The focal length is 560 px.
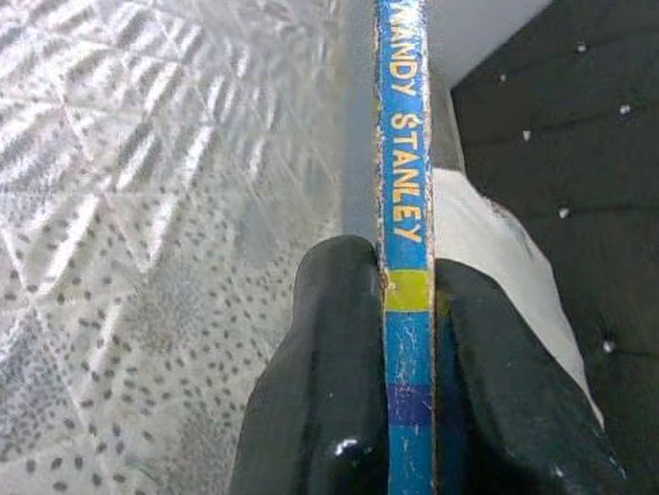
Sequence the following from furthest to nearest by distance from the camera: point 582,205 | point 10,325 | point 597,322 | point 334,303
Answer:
point 582,205, point 597,322, point 10,325, point 334,303

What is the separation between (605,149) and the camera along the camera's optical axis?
3.250ft

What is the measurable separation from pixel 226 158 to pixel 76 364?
0.33 m

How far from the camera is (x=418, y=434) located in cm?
7.1

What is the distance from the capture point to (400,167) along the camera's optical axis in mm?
85

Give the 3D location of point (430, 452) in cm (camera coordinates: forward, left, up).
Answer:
(7.1, -1.3, -2.6)

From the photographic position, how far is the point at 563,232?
96.8 cm

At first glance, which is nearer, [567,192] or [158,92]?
[158,92]

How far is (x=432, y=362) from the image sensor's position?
0.244ft

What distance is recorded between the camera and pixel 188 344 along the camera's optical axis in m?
0.50

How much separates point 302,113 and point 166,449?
0.59m

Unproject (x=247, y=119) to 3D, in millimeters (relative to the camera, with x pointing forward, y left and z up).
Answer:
(766, 112, 176)

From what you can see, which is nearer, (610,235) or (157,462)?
(157,462)

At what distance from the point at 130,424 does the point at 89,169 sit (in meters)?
0.24

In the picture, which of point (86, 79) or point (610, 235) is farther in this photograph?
point (610, 235)

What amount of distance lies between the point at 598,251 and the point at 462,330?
929mm

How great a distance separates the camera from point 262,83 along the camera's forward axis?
0.84 m

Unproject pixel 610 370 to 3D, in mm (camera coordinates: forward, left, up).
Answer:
(777, -405, -177)

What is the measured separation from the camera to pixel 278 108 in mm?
845

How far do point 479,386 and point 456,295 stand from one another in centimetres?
1.6

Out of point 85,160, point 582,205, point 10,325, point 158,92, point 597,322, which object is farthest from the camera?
point 582,205

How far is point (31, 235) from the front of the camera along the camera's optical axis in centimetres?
45.3

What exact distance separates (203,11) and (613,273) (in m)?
0.75
